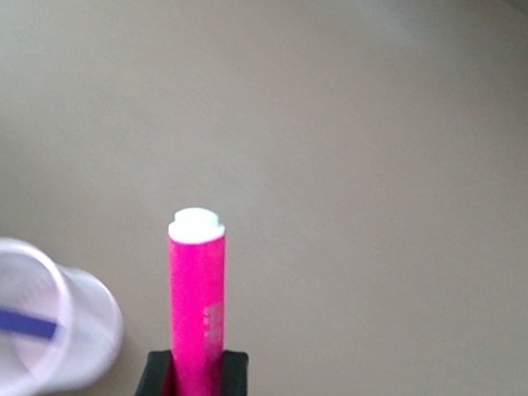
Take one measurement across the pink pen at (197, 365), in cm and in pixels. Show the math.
True size ≈ 1.3 cm
Edges: (173, 365), (220, 365)
Size in pixels = 220 - 173 = 47 px
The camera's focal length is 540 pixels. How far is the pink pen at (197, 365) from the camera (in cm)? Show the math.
Depth = focal length · true size / size in pixels = 540 · 1.3 / 47 = 14.9 cm
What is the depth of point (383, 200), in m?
0.392
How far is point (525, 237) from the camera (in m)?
0.372
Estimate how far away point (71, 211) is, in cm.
41.9
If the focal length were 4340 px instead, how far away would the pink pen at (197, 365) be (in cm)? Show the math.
Depth = focal length · true size / size in pixels = 4340 · 1.3 / 47 = 120.0 cm
